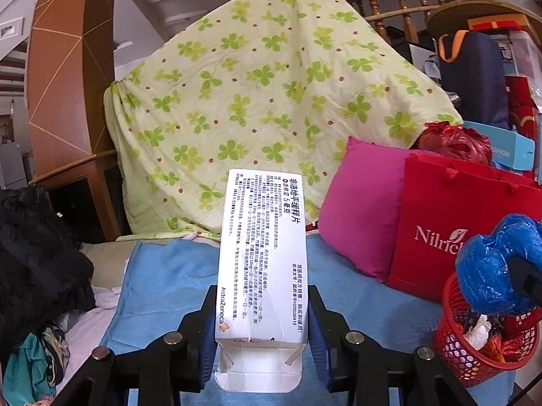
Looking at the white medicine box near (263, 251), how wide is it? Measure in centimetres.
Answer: around 4.1 centimetres
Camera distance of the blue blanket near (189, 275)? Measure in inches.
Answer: around 28.5 inches
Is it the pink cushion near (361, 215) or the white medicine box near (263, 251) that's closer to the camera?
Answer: the white medicine box
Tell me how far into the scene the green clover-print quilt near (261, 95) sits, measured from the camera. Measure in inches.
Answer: around 39.0 inches
